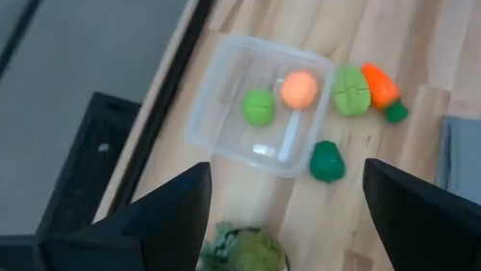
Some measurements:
- Quick one: depth of the peach-coloured ball located at x=299, y=87? Spell it out.
- Forty-three centimetres
- What does the peach-coloured ball located at x=299, y=87 measure across? Spell it out.
- Five centimetres
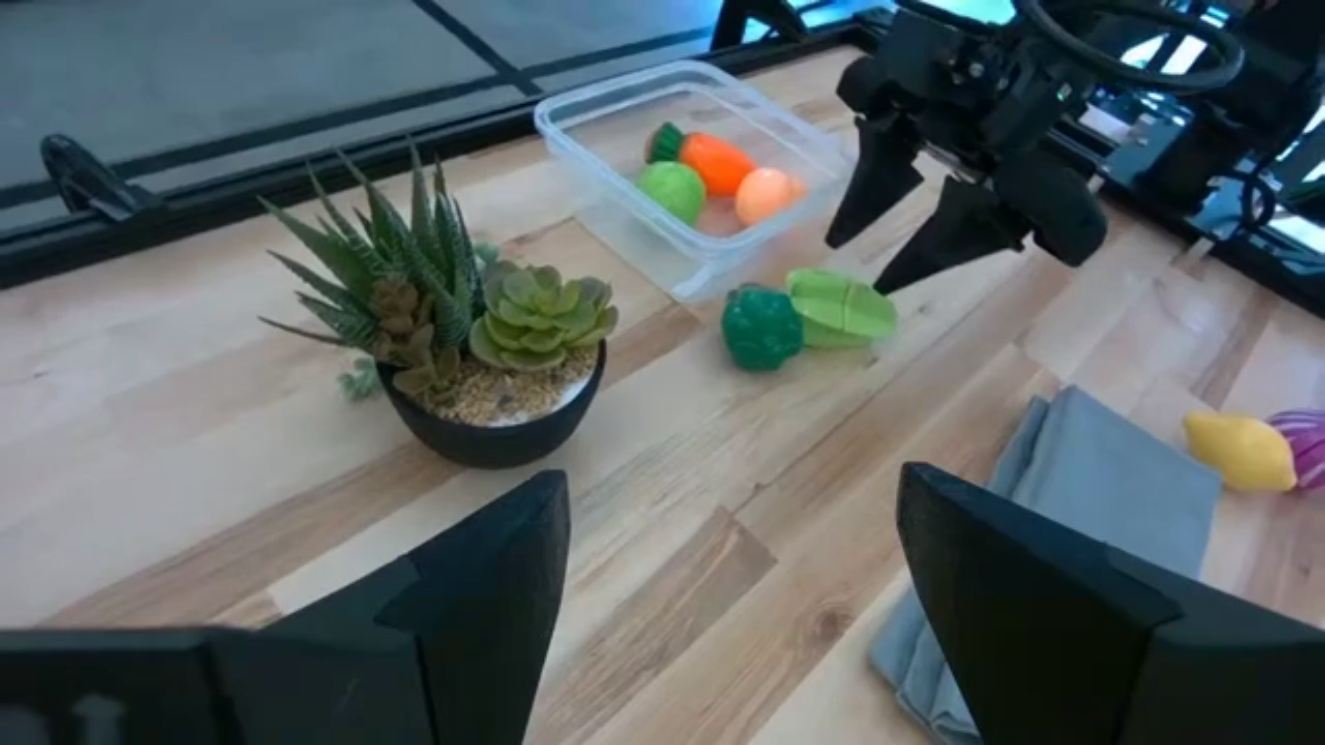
- Quick one: depth of the green pepper located at x=760, y=321? Spell it out.
- Thirty-eight centimetres
- What does the green pepper located at x=760, y=321 measure across? Spell it out.
- Four centimetres
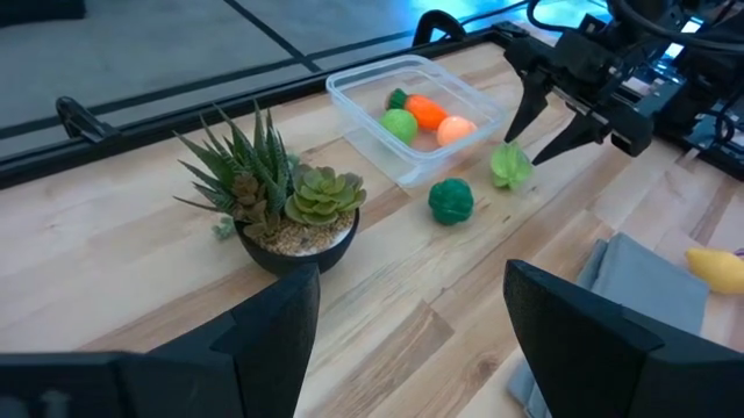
- Quick one: depth of the round green fruit located at x=450, y=195? Spell it out.
- Thirty-eight centimetres
- What does the round green fruit located at x=450, y=195 measure across? Spell it out.
- Four centimetres
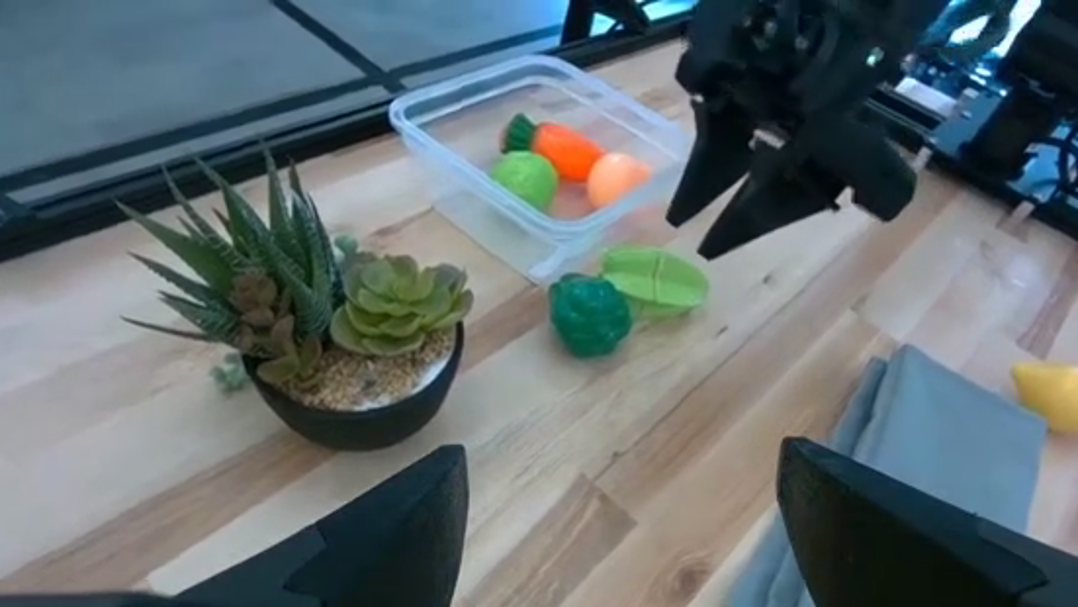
- Quick one: depth of the potted plant located at x=341, y=324? Spell it out.
- Twenty-eight centimetres
- What does the darker green pepper measure across? Spell it out.
- Five centimetres
